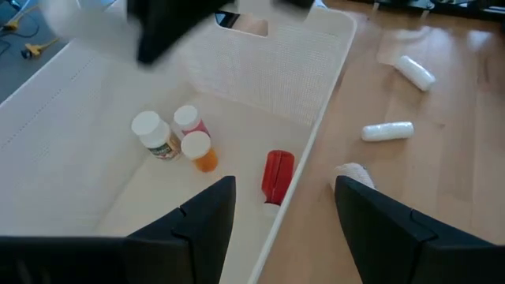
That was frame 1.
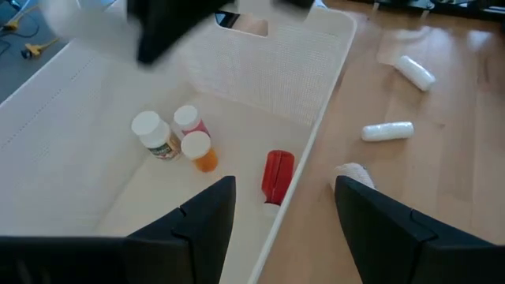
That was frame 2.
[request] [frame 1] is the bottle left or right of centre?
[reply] left
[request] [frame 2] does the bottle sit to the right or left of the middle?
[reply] left
